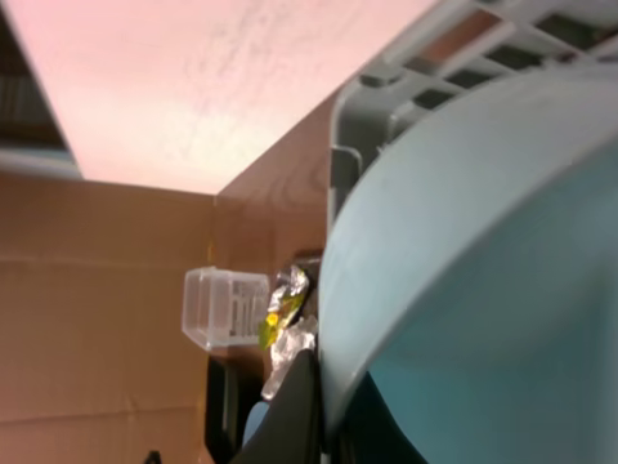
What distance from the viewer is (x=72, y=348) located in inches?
42.67

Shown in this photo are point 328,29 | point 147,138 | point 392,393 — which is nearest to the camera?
point 392,393

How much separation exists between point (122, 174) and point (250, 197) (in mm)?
395

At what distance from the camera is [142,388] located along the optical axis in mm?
1127

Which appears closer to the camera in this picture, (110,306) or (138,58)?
(138,58)

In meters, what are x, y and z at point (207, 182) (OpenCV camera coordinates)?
(-0.259, -0.128, 1.084)

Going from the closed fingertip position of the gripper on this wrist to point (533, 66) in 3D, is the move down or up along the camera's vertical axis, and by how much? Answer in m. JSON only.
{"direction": "up", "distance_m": 0.131}

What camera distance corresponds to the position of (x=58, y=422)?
105.8 centimetres

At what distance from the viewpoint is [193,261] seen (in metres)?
1.21

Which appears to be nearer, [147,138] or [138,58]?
[138,58]

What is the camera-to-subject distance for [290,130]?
26.27 inches

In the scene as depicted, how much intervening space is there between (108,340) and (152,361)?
0.13 meters

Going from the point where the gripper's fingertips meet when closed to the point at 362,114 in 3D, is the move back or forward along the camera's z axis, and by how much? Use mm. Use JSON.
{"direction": "forward", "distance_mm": 202}

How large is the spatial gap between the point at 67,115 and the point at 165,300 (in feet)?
2.07

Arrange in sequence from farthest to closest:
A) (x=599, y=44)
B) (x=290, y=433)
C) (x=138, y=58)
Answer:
(x=138, y=58)
(x=599, y=44)
(x=290, y=433)

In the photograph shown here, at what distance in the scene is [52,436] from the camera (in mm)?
1052

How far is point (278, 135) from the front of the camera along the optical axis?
27.66 inches

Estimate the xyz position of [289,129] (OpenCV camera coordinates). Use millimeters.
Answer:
(-31, -162, 664)

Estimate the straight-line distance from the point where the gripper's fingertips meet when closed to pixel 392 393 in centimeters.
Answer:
4.3

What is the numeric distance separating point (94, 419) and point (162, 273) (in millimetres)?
404

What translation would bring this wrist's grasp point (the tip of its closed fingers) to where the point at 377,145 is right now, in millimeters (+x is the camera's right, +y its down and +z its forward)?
(48, -98, 209)

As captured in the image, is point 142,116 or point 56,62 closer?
point 56,62

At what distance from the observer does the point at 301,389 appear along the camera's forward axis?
75 millimetres

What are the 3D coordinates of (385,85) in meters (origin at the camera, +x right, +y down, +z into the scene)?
(0.051, -0.096, 0.273)

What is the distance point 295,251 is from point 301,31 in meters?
0.30

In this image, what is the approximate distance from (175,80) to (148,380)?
89.4 cm

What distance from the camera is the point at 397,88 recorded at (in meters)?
0.28
